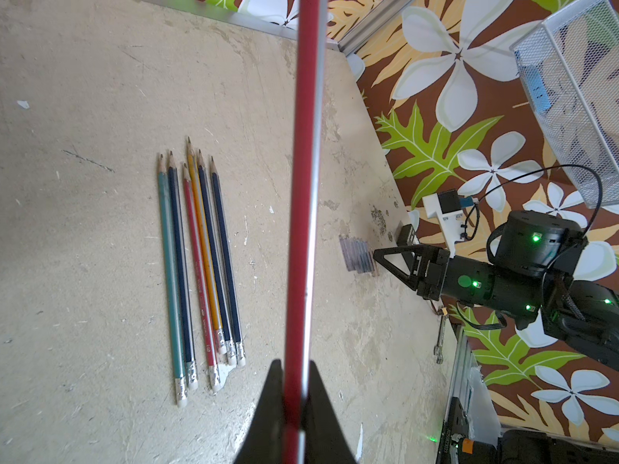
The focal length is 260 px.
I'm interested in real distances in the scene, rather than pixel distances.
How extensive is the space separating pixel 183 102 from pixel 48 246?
16.7 centimetres

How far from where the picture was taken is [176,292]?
200 millimetres

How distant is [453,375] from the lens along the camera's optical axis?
610 mm

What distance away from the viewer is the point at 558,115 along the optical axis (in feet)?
1.399

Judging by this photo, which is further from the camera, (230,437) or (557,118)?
(557,118)

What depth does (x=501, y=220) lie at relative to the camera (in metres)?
0.601

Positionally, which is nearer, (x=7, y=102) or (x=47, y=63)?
(x=7, y=102)

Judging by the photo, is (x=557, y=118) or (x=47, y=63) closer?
(x=47, y=63)

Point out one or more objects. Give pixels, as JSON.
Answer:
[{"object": "glossy red pencil", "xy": [306, 160]}]

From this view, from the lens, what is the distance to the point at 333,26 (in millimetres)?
544

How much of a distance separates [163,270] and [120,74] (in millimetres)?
161

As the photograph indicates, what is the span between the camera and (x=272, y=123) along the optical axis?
34.4 centimetres

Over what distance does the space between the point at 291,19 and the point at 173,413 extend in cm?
55.7

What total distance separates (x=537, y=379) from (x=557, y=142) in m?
0.541

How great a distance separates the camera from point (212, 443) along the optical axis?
0.199 metres

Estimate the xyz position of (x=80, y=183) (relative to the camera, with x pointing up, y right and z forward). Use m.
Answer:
(0.032, -0.162, 0.172)

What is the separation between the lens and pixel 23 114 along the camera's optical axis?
0.157 meters

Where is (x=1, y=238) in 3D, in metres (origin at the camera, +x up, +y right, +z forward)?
(-0.003, -0.179, 0.138)
